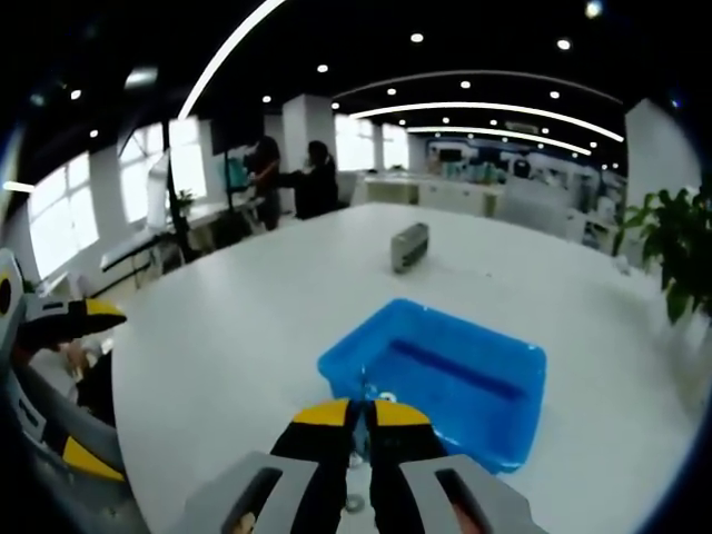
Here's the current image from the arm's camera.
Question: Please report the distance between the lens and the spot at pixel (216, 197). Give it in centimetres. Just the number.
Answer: 341.4

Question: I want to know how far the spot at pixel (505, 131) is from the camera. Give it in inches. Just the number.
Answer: 137.8

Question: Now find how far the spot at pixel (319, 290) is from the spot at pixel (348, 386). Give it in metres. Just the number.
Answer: 0.245

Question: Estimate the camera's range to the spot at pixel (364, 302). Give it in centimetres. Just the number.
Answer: 35.3

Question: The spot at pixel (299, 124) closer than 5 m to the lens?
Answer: Yep.

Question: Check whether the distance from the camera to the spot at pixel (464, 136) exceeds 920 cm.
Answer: Nope.

